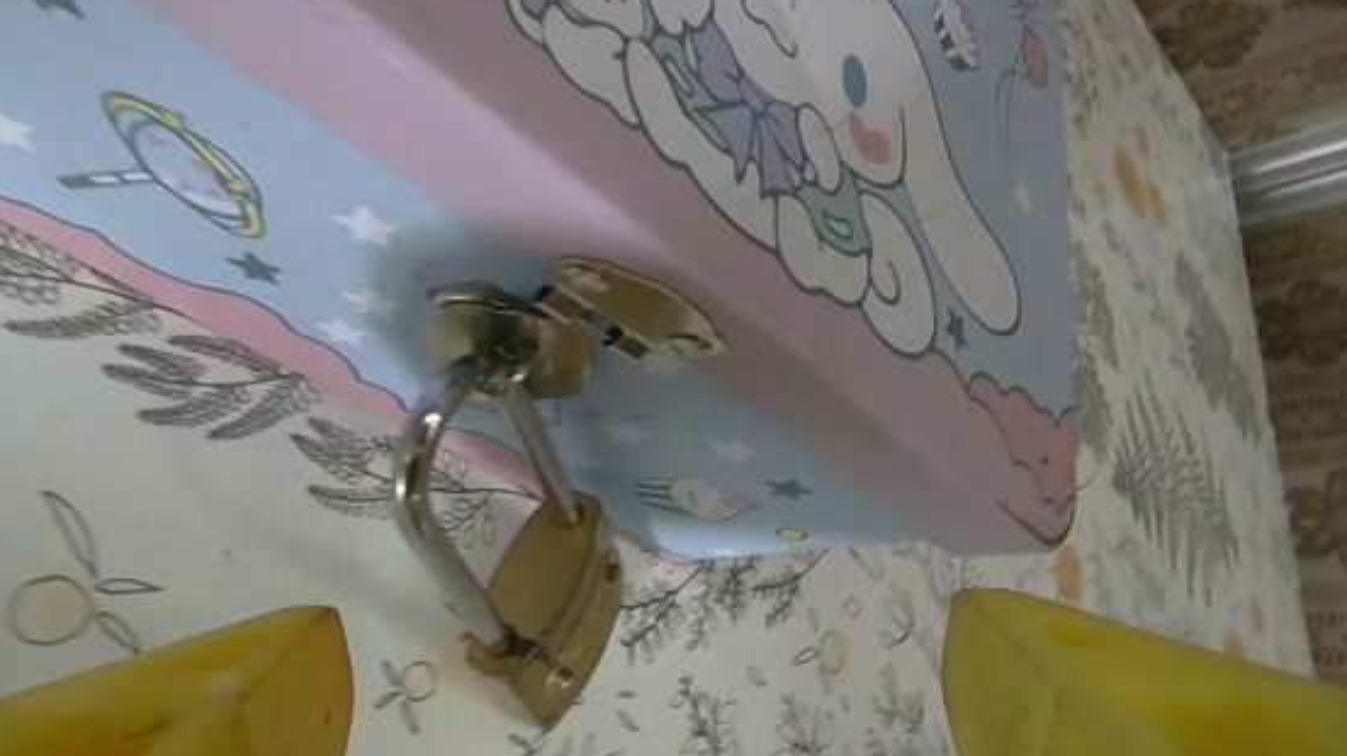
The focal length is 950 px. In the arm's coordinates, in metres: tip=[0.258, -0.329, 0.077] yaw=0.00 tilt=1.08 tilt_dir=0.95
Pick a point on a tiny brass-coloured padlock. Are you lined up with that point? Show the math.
Tiny brass-coloured padlock: pixel (540, 623)
Going straight down, the gripper lands at: (327, 647)
Error right in the image ≈ 0.021 m
Error up in the image ≈ 0.003 m
Image right, in the arm's axes = (cos(yaw), sin(yaw)) = (cos(0.00), sin(0.00)) = (1.000, 0.000)
Image up, in the arm's axes = (-sin(yaw), cos(yaw)) = (0.000, 1.000)
Move = error right × image right + error up × image up = 0.021 × (1.000, 0.000) + 0.003 × (0.000, 1.000) = (0.021, 0.003) m
Goal = tip + move = (0.258, -0.329) + (0.021, 0.003) = (0.279, -0.326) m
Length of the move = √(0.021² + 0.003²) = 0.021 m
Lined up (within 0.02 m)? 0.021 ≥ 0.02, so no
